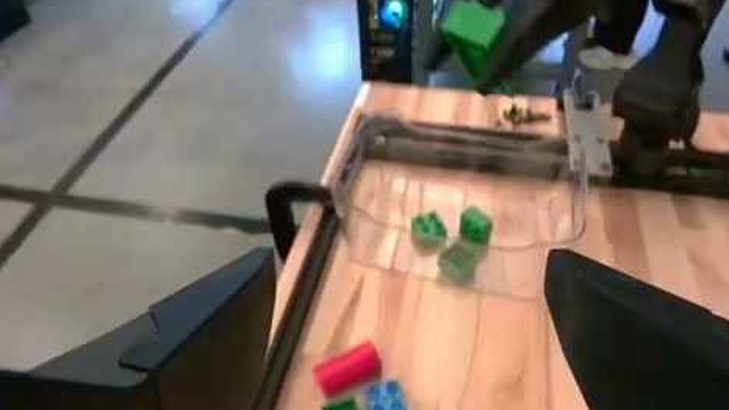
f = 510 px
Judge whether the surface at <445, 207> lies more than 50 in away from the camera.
No
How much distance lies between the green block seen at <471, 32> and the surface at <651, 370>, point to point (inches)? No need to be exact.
9
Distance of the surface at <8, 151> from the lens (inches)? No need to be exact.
84
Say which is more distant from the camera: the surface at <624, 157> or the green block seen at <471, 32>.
surface at <624, 157>
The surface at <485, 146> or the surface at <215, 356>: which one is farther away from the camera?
surface at <485, 146>
